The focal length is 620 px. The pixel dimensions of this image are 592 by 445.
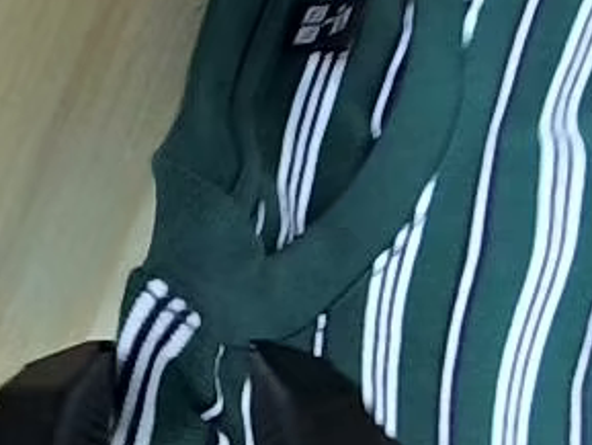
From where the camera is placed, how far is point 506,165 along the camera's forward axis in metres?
0.165

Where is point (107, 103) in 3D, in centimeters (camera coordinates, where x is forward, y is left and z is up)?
(14.5, 4.4, 2.8)

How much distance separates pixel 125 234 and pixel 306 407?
0.077m

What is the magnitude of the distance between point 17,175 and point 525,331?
0.408ft

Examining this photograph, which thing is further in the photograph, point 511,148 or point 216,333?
point 511,148

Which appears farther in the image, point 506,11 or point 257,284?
point 506,11

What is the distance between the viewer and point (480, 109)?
0.165 meters

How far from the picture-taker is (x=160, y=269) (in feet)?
0.431

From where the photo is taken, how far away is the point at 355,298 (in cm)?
14.3

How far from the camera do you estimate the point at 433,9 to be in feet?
0.545

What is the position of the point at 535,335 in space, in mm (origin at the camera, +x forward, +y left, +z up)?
(160, -56, -28)

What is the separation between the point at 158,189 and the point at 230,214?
18 millimetres

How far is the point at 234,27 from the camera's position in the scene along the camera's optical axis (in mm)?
160

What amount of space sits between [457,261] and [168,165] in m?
0.071

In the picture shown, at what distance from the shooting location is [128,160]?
143 millimetres

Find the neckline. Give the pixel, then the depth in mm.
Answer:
(390, 158), 152 mm

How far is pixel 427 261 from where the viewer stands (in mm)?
152
